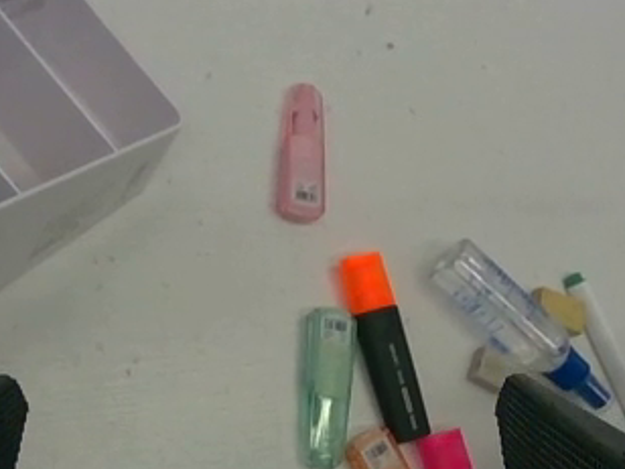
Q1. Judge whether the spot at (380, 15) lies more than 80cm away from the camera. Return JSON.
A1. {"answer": false}

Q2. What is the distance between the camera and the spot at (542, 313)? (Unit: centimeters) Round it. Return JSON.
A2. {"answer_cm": 46}

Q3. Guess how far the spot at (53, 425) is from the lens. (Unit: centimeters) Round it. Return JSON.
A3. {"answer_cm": 36}

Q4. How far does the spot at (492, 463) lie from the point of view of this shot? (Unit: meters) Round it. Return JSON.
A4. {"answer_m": 0.44}

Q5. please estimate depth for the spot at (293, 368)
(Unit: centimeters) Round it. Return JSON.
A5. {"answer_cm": 42}

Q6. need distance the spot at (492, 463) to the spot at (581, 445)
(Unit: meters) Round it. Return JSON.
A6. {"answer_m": 0.35}

